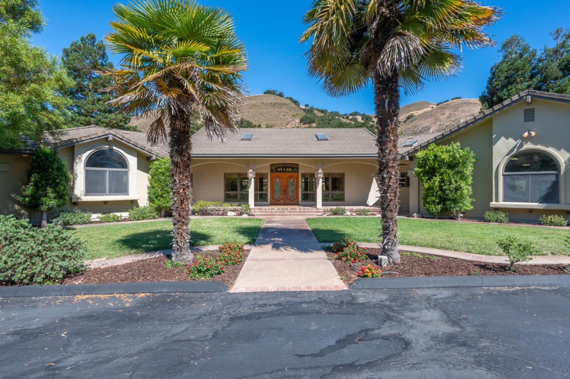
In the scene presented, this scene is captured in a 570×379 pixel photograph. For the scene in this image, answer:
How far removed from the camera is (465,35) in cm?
645

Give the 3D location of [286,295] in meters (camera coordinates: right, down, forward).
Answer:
(0.03, 1.90, 5.17)

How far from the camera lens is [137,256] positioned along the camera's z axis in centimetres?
757

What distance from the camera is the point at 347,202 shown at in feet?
64.2

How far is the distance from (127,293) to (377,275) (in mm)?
4724

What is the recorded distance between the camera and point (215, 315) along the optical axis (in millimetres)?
4367

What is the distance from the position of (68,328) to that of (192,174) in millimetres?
15924

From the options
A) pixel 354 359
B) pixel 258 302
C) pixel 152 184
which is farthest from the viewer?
pixel 152 184

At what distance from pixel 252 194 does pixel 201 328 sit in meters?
14.1

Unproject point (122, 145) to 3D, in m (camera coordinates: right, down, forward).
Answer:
(-8.48, -2.28, 15.02)

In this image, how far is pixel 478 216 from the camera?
556 inches

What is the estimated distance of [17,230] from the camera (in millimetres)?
5609

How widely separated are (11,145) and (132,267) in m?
6.79

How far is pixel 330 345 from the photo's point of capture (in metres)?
3.50

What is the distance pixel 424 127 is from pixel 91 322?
75.1 m

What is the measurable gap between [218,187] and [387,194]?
14.8 metres

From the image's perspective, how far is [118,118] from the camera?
29000 mm

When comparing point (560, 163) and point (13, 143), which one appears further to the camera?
point (560, 163)

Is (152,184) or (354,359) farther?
(152,184)

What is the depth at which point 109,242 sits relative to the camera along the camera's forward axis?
30.4 ft

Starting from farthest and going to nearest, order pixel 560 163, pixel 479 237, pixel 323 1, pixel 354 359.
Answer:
pixel 560 163, pixel 479 237, pixel 323 1, pixel 354 359

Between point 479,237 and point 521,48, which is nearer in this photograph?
point 479,237

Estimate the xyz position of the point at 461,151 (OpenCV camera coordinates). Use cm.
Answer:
(823, -178, 1344)
